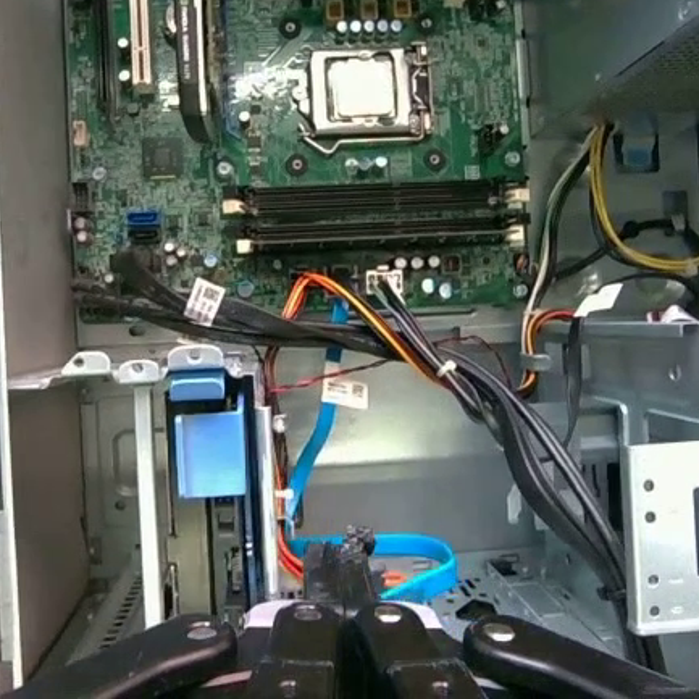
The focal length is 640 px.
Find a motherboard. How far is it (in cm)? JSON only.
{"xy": [294, 94], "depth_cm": 34.4}
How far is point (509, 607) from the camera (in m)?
0.31
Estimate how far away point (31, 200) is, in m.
0.28
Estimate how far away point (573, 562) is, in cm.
32.1
